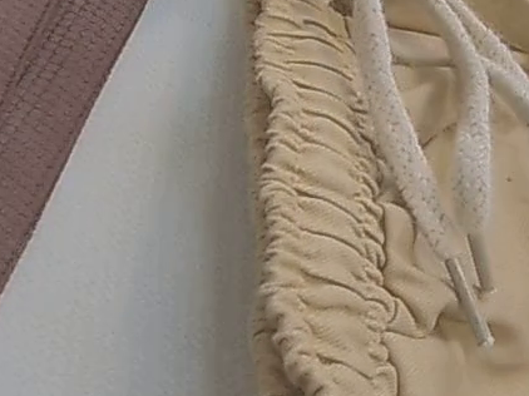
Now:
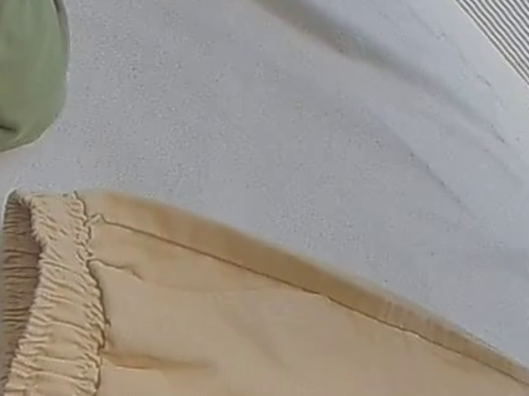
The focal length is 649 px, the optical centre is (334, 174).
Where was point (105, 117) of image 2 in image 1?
out of view
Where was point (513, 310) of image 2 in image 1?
out of view
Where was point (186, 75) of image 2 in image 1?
out of view
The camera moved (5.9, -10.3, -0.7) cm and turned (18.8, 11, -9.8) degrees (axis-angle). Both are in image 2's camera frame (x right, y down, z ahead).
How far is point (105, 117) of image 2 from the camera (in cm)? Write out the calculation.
In image 1: out of view, so can't triangulate
Estimated depth ≈ 31.7 cm
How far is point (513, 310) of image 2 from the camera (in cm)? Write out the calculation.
In image 1: out of view, so can't triangulate
Estimated depth ≈ 59.3 cm
